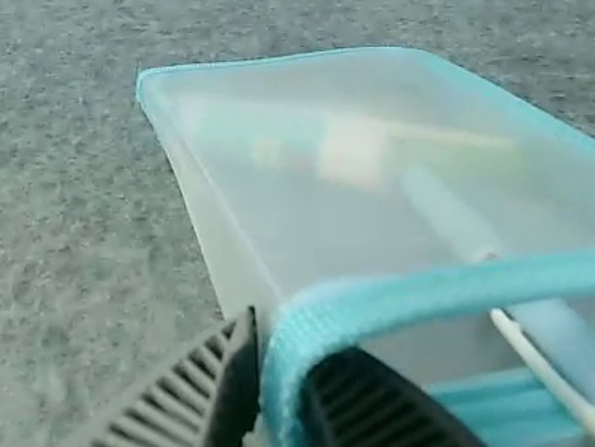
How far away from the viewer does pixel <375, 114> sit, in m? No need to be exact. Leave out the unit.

0.22

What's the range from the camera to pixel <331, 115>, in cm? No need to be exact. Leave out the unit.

22

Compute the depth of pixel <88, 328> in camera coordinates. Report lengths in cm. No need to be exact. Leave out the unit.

21

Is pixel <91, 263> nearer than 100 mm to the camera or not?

No

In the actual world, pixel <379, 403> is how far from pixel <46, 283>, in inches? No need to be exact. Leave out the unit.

6

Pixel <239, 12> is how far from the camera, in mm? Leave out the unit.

310

